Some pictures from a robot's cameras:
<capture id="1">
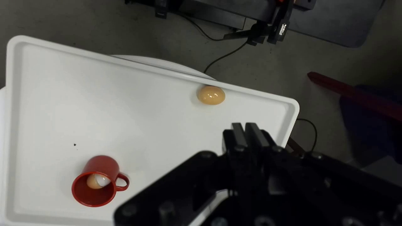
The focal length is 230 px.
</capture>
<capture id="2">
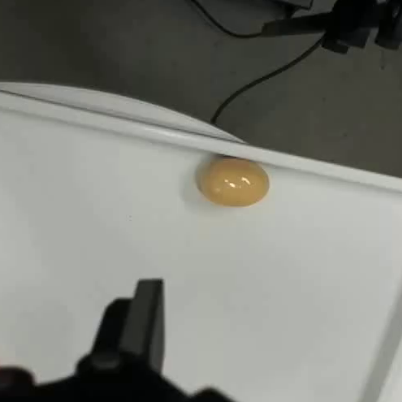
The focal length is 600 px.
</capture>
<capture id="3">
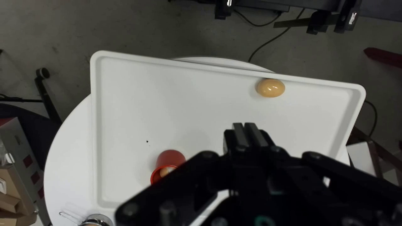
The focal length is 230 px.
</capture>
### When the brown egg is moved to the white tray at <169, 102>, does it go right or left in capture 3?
Left

